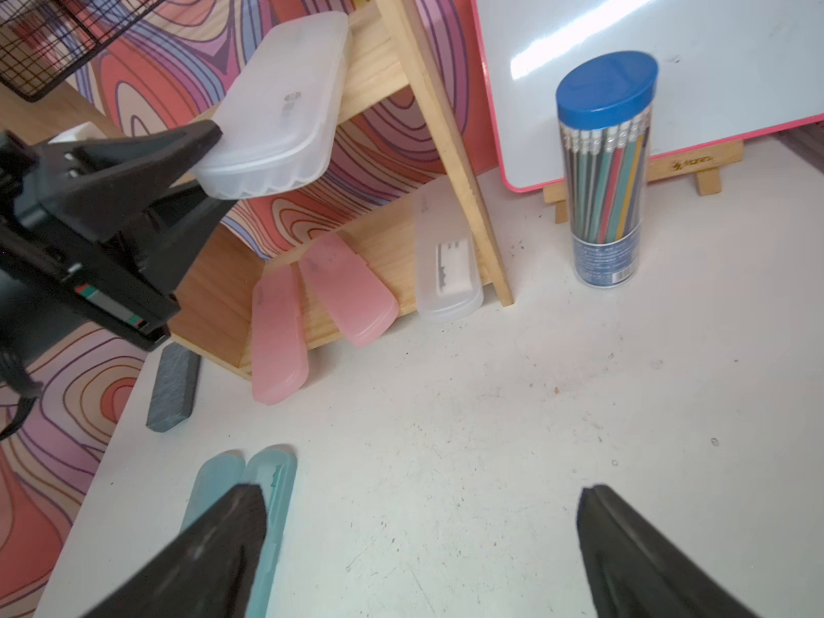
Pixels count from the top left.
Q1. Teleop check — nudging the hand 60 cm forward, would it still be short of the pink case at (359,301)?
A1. no

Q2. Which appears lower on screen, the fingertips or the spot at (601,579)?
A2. the spot at (601,579)

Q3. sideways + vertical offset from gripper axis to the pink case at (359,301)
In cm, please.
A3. left 8.9; down 10.1

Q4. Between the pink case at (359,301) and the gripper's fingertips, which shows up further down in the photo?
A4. the gripper's fingertips

